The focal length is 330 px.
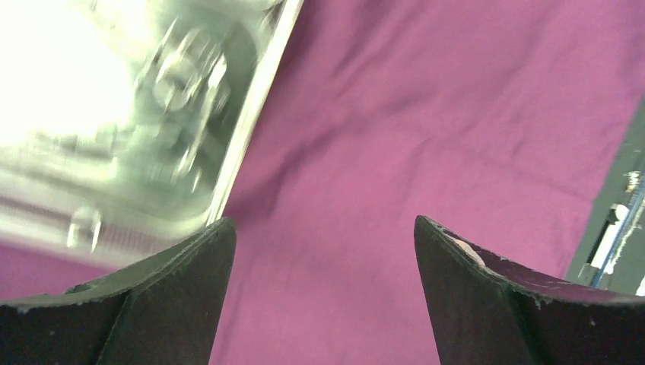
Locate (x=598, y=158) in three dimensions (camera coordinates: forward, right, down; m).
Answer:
(0.323, 0.269, -0.025)

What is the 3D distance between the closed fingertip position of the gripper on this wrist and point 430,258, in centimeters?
4.9

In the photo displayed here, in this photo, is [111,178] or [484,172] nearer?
[111,178]

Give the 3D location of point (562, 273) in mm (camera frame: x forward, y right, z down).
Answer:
(339, 244, 94)

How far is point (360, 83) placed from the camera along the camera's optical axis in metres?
0.272

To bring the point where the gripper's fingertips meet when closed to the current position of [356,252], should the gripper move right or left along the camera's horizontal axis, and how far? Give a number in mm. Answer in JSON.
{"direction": "right", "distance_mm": 28}

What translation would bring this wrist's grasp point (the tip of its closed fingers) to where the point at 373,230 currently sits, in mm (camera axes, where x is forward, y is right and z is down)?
(147, 43, 23)

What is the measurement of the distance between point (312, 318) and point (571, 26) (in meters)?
0.355

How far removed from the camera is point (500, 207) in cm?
31.4

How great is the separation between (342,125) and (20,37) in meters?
0.236

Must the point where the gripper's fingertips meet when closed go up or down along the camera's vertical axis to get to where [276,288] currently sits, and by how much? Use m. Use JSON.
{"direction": "down", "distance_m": 0.074}

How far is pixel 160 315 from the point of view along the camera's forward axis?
0.082 metres

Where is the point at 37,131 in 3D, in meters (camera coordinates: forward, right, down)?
(0.237, -0.211, -0.038)

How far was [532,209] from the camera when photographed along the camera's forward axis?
12.60 inches

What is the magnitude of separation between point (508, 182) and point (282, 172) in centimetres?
21.3

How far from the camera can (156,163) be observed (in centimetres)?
25.6

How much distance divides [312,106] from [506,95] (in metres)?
0.177

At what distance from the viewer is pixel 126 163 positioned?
25.2 centimetres

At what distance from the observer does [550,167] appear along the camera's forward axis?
0.315 meters

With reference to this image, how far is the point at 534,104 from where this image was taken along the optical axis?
0.302 metres

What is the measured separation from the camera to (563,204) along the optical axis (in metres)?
0.325

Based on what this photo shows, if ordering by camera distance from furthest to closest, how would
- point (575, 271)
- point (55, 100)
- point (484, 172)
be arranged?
point (575, 271), point (484, 172), point (55, 100)

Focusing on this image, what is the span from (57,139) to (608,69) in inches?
18.74

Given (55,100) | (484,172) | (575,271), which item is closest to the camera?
(55,100)

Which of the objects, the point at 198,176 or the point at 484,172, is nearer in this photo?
the point at 198,176

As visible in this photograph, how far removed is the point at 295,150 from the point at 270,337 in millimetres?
170

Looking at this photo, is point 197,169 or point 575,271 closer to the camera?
point 197,169
